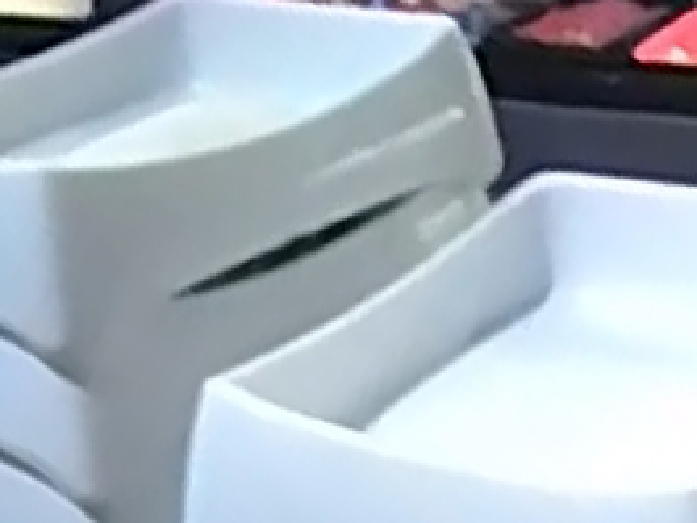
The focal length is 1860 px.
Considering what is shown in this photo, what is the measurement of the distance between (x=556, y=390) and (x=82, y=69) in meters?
0.17

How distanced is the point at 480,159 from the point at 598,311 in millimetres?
57

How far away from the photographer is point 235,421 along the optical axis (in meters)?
0.38

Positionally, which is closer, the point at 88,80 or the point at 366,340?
the point at 366,340

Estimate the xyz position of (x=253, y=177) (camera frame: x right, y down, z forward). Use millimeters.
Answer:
(-23, -20, 451)

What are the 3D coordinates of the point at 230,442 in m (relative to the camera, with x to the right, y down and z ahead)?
(-0.024, 0.038, 0.384)

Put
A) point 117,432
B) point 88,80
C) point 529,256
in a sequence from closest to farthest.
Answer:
point 117,432 < point 529,256 < point 88,80

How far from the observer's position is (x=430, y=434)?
0.45 meters

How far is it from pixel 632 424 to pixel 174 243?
0.13 m

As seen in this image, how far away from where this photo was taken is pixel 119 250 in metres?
0.42

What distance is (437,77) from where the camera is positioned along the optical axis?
50.3 cm

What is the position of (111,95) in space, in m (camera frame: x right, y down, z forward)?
(-0.071, -0.050, 0.554)

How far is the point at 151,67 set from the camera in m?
0.56

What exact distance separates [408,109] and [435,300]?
65mm

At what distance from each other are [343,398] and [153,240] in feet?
0.19

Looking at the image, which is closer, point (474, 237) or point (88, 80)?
point (474, 237)

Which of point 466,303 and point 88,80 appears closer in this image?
point 466,303

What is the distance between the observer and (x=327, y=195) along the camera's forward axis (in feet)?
1.54

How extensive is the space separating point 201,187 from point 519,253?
87 mm

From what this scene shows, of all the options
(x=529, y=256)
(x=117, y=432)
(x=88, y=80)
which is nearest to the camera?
(x=117, y=432)

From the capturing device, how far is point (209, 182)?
0.44 meters

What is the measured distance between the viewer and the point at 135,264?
421 mm

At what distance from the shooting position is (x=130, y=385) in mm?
426
